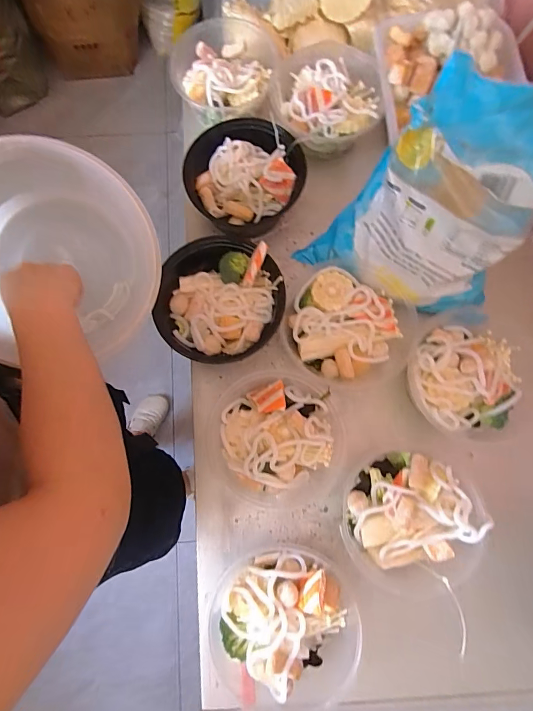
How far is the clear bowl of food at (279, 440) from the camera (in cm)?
49.7
